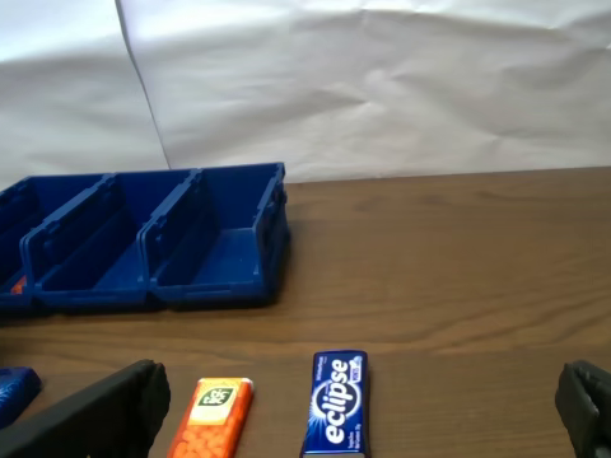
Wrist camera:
**Question:** For the blue pack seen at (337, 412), the stationary target, which direction must the orange box seen at (210, 428) be moved horizontally in the image?
**Answer:** right

**Question:** What direction should the gripper shift laterally to get closer to the blue box seen at (215, 234)?
**Answer:** left

**Question:** Which way does the blue pack have to go in the picture to reach the blue box seen at (215, 234)? Up or down?
**Answer:** up

**Question:** down or up in the image to bring the gripper closer to the orange box seen at (210, 428)?
**Answer:** down

**Question:** With respect to the blue box seen at (215, 234), where is the blue pack in depth from the camera: farther or closer?
**Answer:** closer

**Question:** Toward the blue box seen at (215, 234): does the orange box seen at (210, 428) go closer to the camera or farther from the camera?
**Answer:** farther

